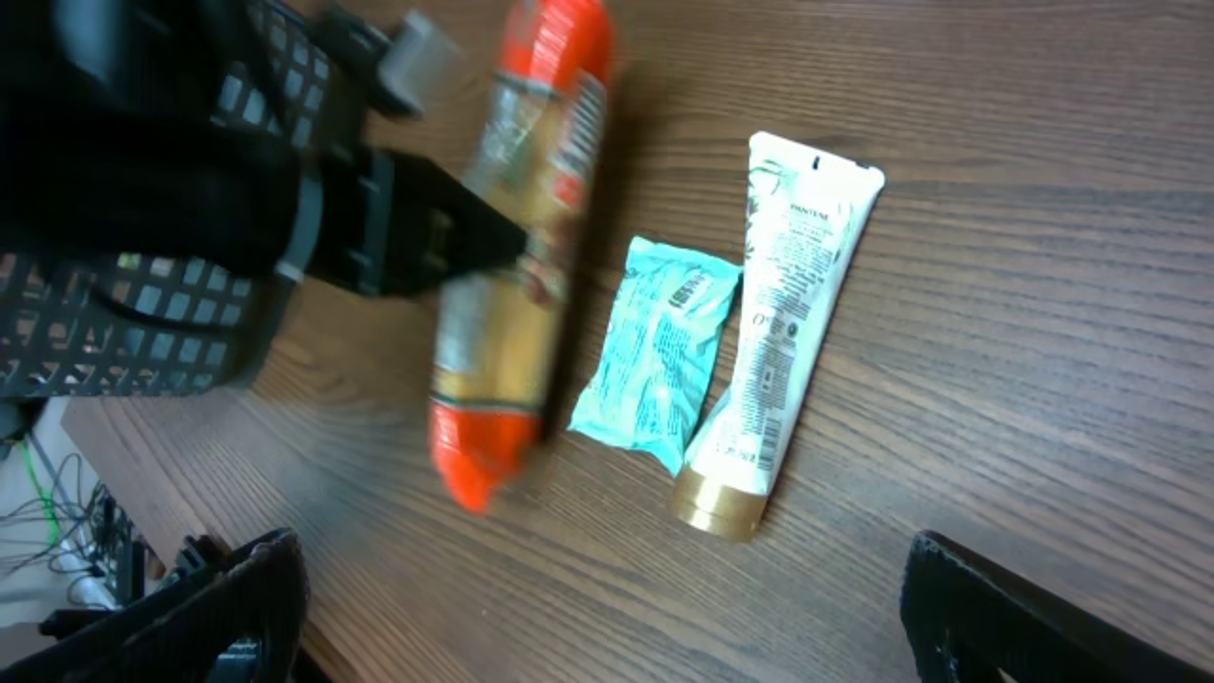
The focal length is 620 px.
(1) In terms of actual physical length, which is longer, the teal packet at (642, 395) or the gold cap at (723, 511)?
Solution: The teal packet
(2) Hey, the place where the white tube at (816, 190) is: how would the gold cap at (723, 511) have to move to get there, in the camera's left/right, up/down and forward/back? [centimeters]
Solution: 5.0 cm to the right / 16.1 cm up / 1.2 cm forward
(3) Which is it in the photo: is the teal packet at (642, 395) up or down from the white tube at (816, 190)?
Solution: Down
